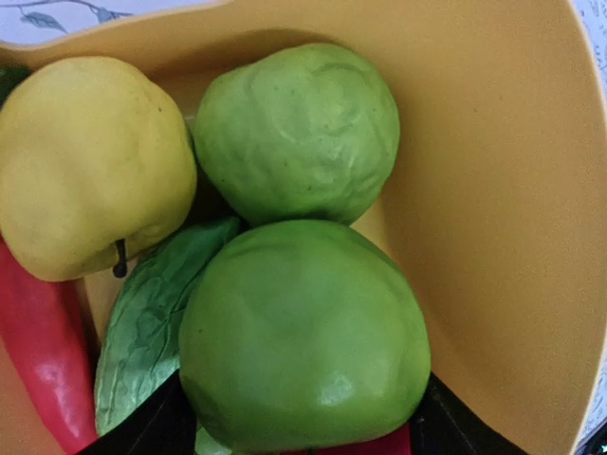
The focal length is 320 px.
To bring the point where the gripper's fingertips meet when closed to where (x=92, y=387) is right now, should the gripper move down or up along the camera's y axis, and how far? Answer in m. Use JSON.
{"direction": "down", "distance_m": 0.023}

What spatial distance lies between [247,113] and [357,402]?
0.252ft

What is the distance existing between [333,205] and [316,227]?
1.3 centimetres

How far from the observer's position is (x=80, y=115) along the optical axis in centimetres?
6.8

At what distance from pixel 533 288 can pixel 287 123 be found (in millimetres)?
81

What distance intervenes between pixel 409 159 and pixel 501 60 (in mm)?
55

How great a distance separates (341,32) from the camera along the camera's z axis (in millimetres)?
93

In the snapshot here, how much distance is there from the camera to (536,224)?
2.70 inches

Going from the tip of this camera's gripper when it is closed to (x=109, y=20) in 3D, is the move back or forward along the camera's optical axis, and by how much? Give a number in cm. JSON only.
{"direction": "forward", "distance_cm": 3.0}

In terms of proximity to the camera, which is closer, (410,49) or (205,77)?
(410,49)

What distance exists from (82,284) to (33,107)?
3.81 inches

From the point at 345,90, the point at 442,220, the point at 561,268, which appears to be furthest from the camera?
the point at 442,220

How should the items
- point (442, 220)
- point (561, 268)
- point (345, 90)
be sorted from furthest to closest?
point (442, 220) → point (345, 90) → point (561, 268)

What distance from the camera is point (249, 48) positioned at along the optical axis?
105 mm

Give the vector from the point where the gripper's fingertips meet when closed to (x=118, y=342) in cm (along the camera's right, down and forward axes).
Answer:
(-6.9, -0.7, 0.9)

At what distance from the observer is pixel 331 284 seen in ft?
0.228

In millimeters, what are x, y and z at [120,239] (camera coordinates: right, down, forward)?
(-58, 5, 94)

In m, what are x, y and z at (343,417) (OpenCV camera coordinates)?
(0.010, 0.043, 0.062)

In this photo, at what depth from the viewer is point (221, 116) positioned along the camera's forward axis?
0.087 metres

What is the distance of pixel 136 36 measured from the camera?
0.268 ft

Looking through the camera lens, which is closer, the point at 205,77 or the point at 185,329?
the point at 185,329

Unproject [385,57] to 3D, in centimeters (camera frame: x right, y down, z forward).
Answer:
(2.8, -5.5, 9.5)

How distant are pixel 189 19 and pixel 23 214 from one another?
7.5cm

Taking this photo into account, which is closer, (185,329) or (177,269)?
(185,329)

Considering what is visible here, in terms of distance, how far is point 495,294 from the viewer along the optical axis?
8.7 cm

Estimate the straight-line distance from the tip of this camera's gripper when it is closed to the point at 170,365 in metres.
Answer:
0.049

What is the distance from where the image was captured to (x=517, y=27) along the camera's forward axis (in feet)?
0.179
